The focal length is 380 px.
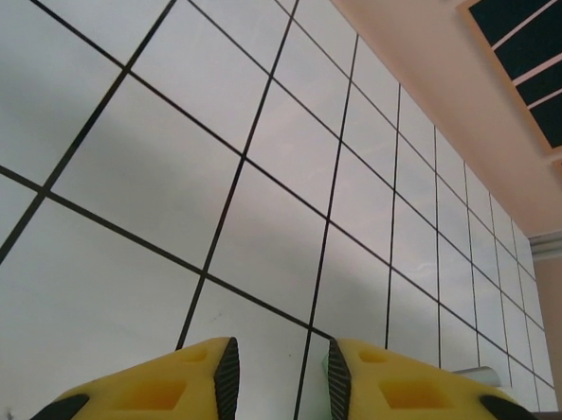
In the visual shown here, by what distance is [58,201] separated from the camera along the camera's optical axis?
191 millimetres

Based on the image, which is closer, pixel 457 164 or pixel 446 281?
pixel 446 281

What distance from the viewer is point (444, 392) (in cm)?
6.4

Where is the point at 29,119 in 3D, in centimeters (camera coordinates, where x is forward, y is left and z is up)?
(19.4, 13.1, 4.7)

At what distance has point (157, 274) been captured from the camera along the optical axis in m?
0.215

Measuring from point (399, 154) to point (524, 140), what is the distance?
0.299 m

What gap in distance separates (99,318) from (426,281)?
1.180 feet

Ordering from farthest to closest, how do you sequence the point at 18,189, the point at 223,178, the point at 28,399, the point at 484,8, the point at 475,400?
the point at 484,8
the point at 223,178
the point at 18,189
the point at 28,399
the point at 475,400

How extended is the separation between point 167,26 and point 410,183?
1.103 feet

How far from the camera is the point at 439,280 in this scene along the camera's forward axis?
1.490 feet

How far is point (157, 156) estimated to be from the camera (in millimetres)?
239

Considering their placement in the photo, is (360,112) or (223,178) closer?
(223,178)

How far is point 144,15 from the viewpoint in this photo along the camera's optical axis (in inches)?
10.45

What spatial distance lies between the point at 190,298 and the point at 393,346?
219mm

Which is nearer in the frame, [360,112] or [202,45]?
[202,45]

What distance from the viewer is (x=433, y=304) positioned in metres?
0.427

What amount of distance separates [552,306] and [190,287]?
2.643 ft

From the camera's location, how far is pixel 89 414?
0.189 ft

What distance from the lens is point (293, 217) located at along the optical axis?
309 mm

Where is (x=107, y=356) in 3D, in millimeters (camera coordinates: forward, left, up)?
(185, 87, -73)

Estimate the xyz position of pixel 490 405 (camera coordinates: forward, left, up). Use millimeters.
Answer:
(60, -34, -32)

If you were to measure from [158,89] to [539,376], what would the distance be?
70.4cm

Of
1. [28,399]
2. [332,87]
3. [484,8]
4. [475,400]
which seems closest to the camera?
[475,400]
